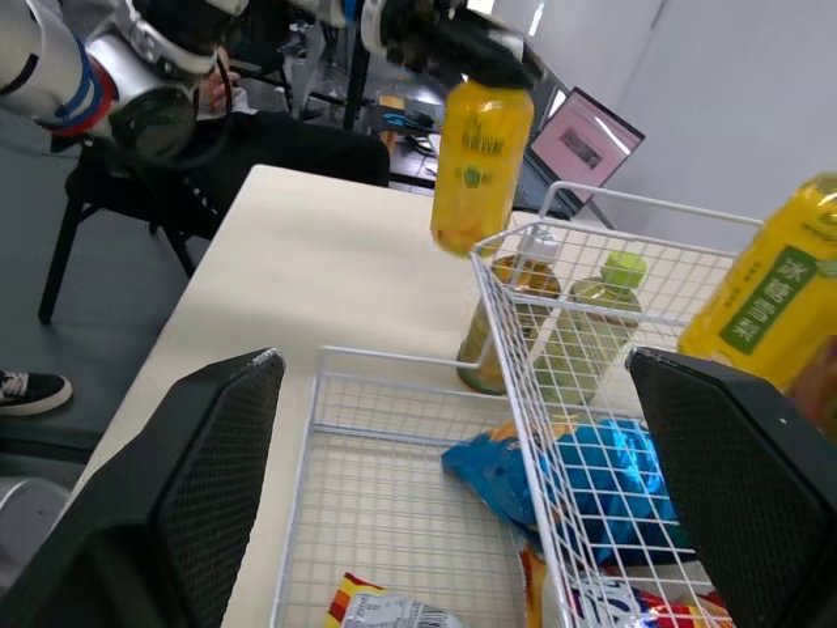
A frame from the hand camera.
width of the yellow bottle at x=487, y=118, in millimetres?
54 mm
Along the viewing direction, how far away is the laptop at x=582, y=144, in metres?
1.177 m
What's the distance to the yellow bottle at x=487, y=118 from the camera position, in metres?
0.320 m
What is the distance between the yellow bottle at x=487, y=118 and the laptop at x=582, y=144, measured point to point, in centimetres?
95.7 cm
